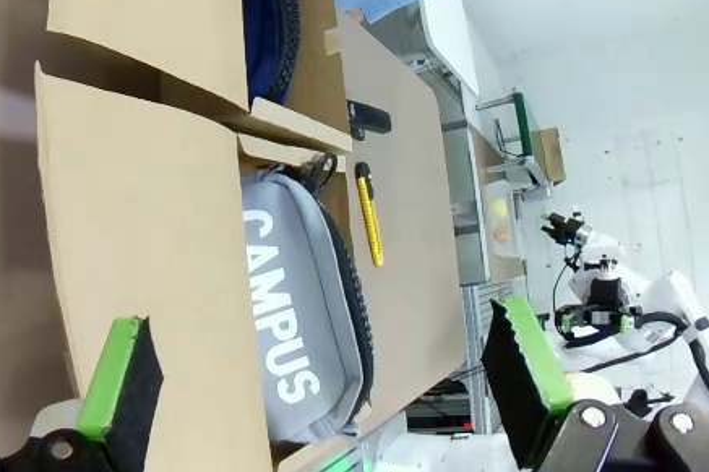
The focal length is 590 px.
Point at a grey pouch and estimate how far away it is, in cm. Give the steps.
Pixel: (296, 336)
Opposite edges: (291, 177), (326, 436)
Apparent size = √((326 − 291)² + (436 − 177)²) = 261 px
Real size ≈ 18.5 cm
Depth = focal length × real size / apparent size = 590 × 18.5 / 261 = 41.8 cm
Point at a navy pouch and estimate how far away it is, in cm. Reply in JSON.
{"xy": [271, 0], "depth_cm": 48.0}
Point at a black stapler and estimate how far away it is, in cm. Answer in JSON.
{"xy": [370, 117], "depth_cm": 77.4}
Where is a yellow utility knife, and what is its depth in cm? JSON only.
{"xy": [370, 213], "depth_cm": 80.5}
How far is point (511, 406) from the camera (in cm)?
11.4
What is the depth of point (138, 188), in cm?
26.4
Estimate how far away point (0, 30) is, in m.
0.329
